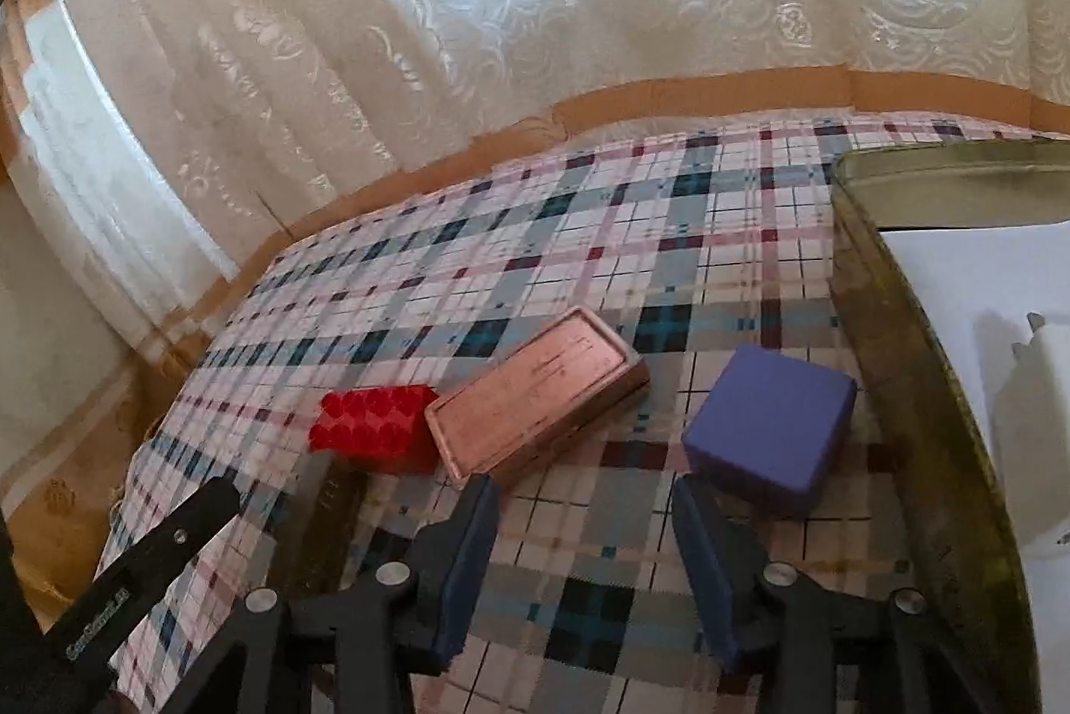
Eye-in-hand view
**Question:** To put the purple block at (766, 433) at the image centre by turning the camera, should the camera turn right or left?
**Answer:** Right

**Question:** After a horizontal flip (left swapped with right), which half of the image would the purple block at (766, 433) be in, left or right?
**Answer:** Left

